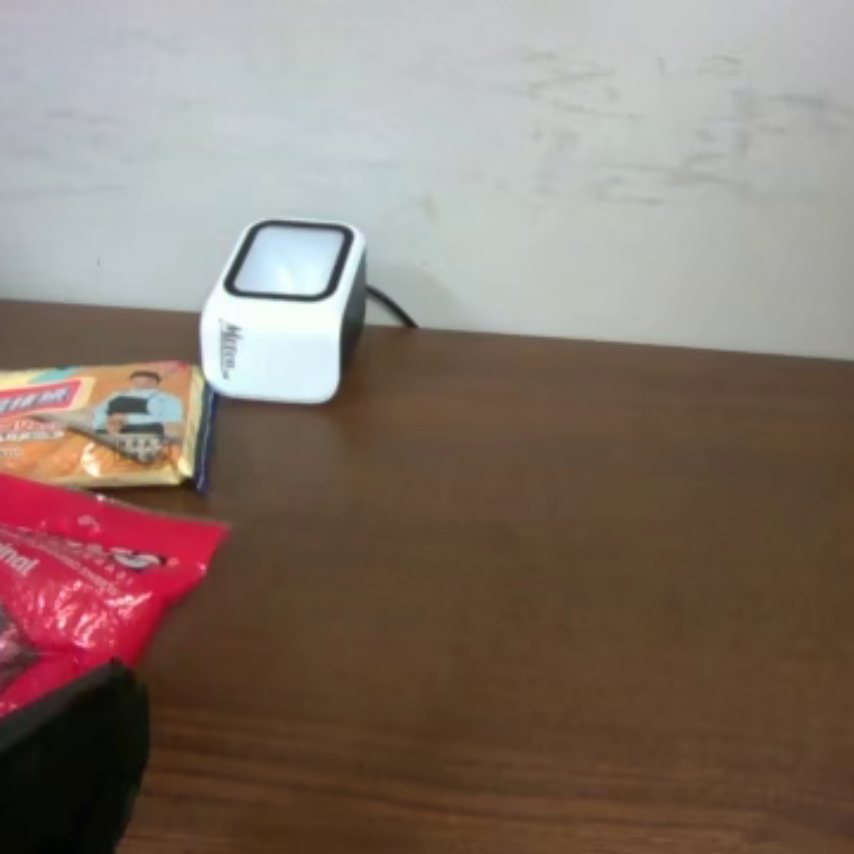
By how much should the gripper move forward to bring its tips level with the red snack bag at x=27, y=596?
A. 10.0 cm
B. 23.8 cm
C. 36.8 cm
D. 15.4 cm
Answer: D
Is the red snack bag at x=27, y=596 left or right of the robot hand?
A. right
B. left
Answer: B
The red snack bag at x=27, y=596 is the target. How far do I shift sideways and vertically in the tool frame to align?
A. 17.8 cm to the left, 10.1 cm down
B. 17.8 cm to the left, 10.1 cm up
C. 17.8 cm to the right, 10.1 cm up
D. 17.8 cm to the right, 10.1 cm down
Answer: A
